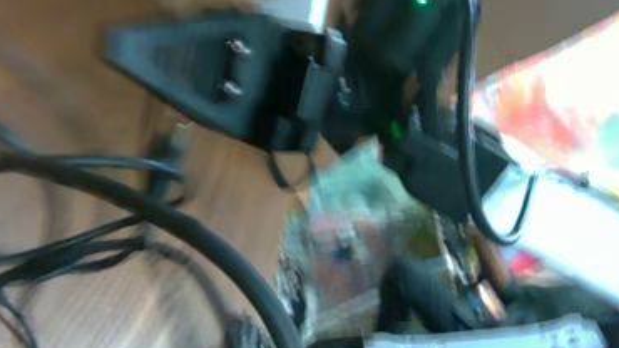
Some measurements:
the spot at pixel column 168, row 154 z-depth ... 67.0 centimetres
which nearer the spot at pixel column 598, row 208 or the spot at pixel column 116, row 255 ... The spot at pixel column 598, row 208
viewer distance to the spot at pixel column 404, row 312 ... 199.3 centimetres
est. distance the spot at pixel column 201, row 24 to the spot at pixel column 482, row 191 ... 20.9 centimetres
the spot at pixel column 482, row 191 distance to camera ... 35.7 centimetres
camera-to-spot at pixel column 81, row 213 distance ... 48.9 centimetres
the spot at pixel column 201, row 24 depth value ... 25.8 centimetres
